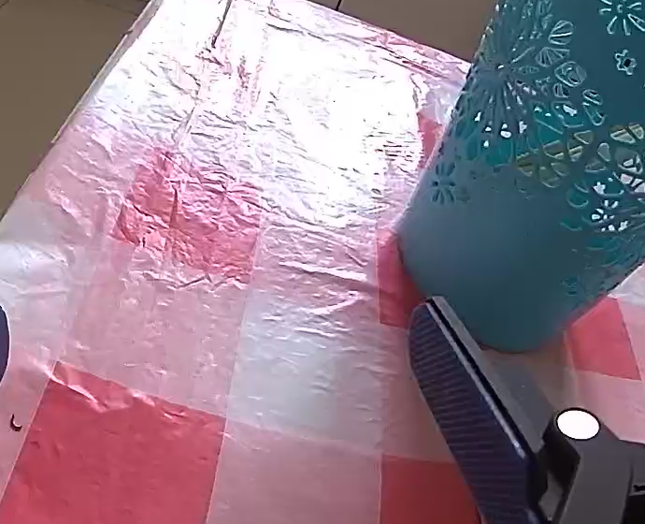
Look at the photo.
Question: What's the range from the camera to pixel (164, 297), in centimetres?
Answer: 19.4 centimetres

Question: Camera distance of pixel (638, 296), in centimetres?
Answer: 32.5 centimetres

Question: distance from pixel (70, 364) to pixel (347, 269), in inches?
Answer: 4.8 inches

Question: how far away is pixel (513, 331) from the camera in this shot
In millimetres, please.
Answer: 238 millimetres

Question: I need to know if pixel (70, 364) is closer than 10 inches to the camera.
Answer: yes

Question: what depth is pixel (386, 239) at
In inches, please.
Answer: 10.4 inches

